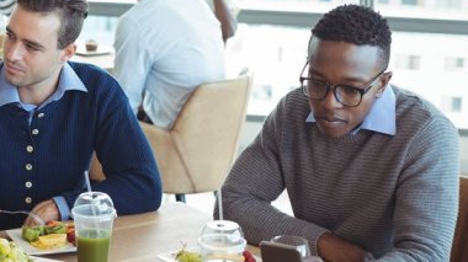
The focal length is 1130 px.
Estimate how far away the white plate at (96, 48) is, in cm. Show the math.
Edges: (76, 48), (112, 49)
True size ≈ 15.1 cm
Size in pixels = √((112 - 76)² + (49 - 48)²) = 36 px
Distance from the camera = focal length · true size / size in pixels = 1130 · 15.1 / 36 = 474.0 cm
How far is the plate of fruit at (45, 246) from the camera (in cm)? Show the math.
Edges: (5, 234), (76, 247)
True size ≈ 14.8 cm
Size in pixels = √((76 - 5)² + (247 - 234)²) = 72 px
Distance from the camera = focal length · true size / size in pixels = 1130 · 14.8 / 72 = 232.3 cm
